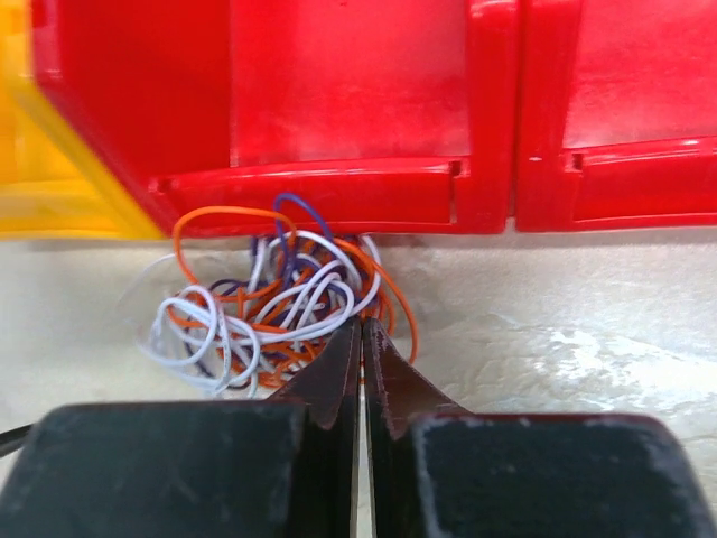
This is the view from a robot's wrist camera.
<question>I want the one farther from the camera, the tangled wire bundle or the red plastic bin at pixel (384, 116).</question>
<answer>The more distant is the red plastic bin.</answer>
